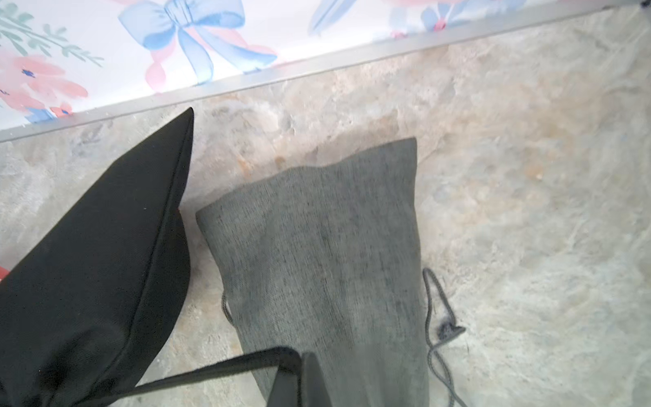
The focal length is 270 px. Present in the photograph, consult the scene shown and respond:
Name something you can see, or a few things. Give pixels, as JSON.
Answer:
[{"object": "drawstring", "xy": [204, 372]}]

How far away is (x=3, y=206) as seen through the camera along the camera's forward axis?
339 millimetres

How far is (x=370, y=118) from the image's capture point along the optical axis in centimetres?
31.0

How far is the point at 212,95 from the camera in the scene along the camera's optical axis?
351mm

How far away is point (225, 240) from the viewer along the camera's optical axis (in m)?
0.224

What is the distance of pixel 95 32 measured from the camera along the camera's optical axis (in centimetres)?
27.3

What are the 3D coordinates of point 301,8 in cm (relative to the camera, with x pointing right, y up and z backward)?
(-2.5, 18.1, -27.8)

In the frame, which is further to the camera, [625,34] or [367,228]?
[625,34]

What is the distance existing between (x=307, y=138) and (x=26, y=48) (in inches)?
12.61

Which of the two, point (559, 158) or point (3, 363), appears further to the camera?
point (559, 158)

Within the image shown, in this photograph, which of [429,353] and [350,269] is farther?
[429,353]

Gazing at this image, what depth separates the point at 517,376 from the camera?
0.712 ft

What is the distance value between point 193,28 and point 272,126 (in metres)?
0.122

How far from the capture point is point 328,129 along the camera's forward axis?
0.312 meters

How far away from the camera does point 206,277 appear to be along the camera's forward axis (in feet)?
0.883

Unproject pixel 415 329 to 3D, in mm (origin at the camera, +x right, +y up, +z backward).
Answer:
(58, -77, -183)

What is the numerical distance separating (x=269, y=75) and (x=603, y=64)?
1.117ft

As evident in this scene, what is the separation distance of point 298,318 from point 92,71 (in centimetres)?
36.4
